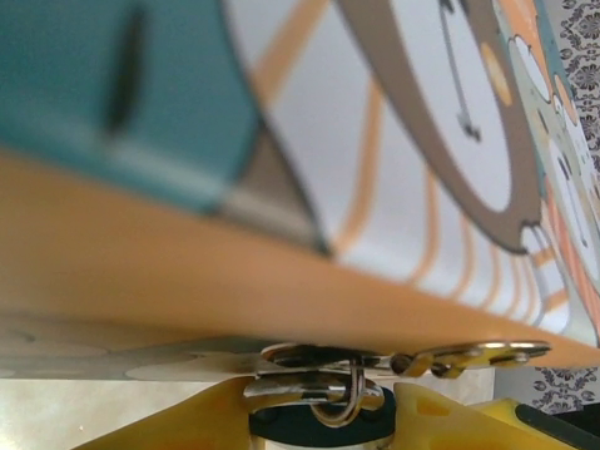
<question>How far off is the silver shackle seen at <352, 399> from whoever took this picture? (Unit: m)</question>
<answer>0.075 m</answer>
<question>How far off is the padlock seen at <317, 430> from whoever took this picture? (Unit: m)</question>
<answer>0.082 m</answer>
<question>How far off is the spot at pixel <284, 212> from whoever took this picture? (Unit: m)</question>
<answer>0.033 m</answer>
